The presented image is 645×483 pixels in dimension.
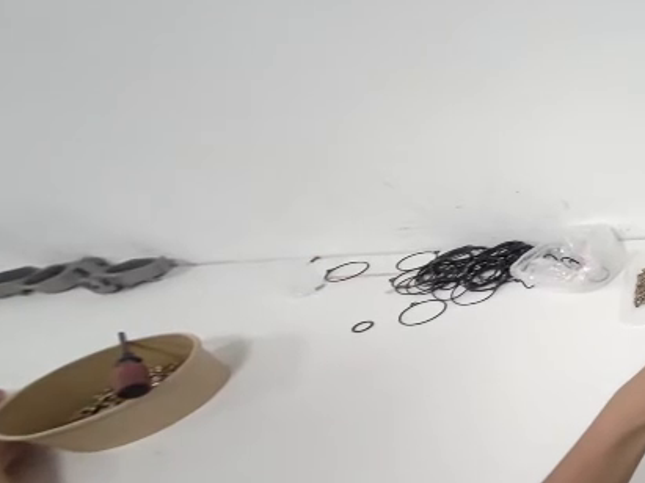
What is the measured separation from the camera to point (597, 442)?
9.97 inches

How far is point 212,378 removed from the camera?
2.673 feet

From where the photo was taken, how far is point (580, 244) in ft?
2.210

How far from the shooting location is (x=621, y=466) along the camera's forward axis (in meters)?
0.247

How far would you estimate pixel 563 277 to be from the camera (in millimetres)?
646
